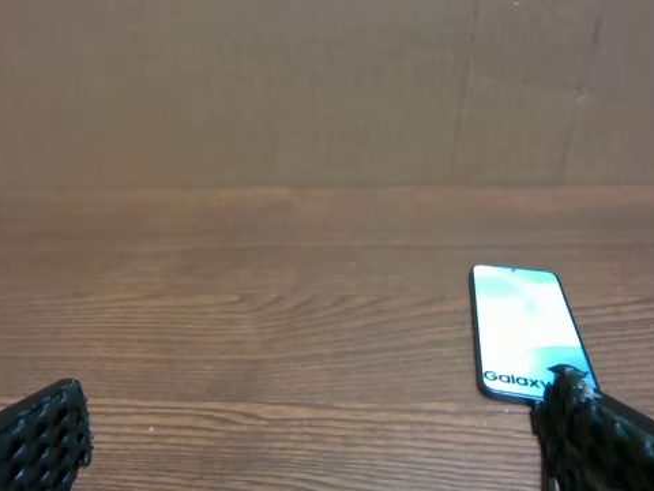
From the camera, how far is the spot at pixel column 474, row 187?
[A] 2.528 metres
[B] 5.127 metres
[C] 1.246 metres
[D] 0.615 metres
-> [D]
depth from camera for the spot at pixel column 590, row 36
[A] 0.147 metres
[B] 0.281 metres
[C] 0.538 metres
-> [C]
Which one's nearer, the spot at pixel column 304, row 209 or the spot at pixel column 398, row 418?
[A] the spot at pixel column 398, row 418
[B] the spot at pixel column 304, row 209
-> [A]
From where this photo was taken, how far away is the spot at pixel column 477, row 323?
[A] 0.202 metres
[B] 0.359 metres
-> [B]
Which is the closer of the two, the spot at pixel column 635, row 191 or the spot at pixel column 136, row 341?
[A] the spot at pixel column 136, row 341
[B] the spot at pixel column 635, row 191
-> [A]
Q: distance between the spot at pixel column 474, row 187 and the spot at pixel column 398, row 418?
[A] 0.406 metres
[B] 0.853 metres
[C] 1.793 metres
[D] 3.767 metres
-> [A]
